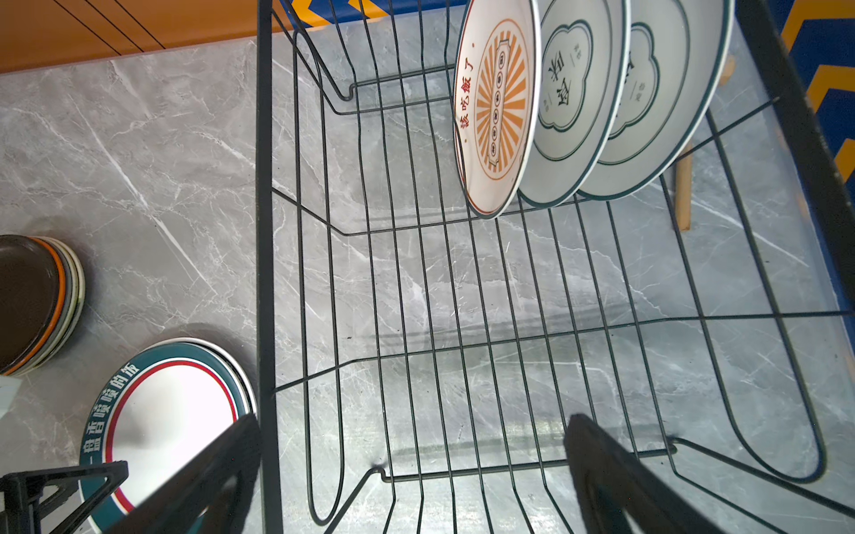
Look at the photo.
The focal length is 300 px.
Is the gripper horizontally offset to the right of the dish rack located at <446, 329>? Nope.
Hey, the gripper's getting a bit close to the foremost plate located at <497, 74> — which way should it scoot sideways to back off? left
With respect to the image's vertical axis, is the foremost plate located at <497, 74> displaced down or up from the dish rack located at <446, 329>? up
